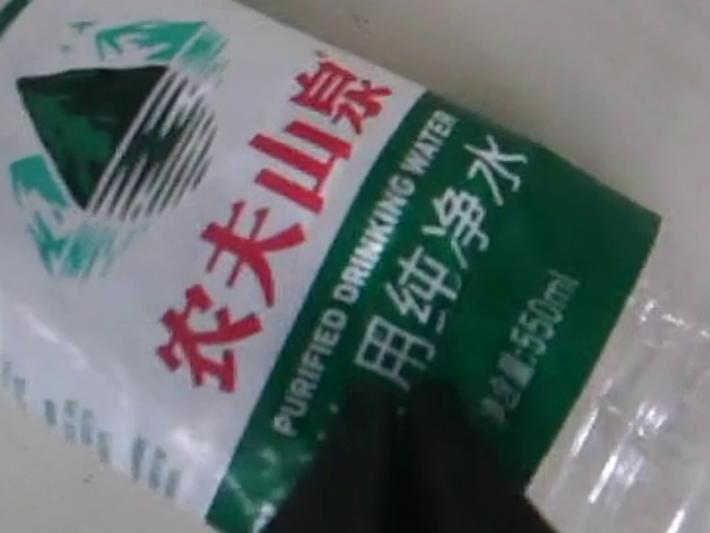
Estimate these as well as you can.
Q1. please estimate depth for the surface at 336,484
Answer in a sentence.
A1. The estimated depth of the surface at 336,484 from the camera is 92 millimetres.

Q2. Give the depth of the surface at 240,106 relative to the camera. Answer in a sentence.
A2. From the viewpoint of this photo, the surface at 240,106 is 125 millimetres away.

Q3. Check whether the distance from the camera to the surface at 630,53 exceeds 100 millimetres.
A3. yes

